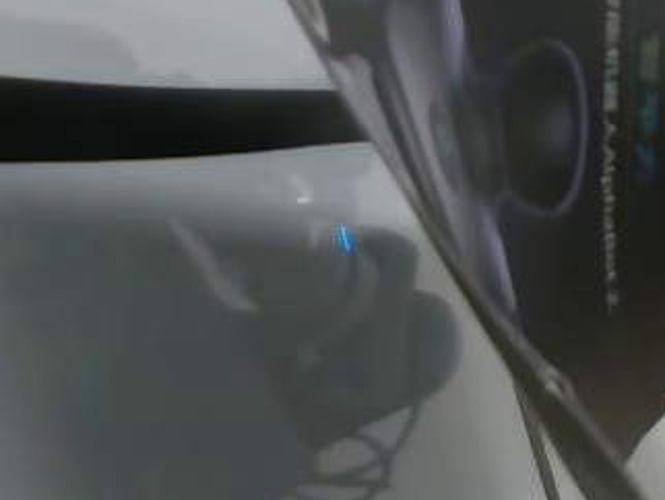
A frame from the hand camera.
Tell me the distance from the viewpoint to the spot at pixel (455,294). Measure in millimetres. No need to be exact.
420 millimeters
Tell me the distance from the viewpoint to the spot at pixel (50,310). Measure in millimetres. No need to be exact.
220 millimeters
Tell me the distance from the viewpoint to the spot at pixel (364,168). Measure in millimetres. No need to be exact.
375 millimeters
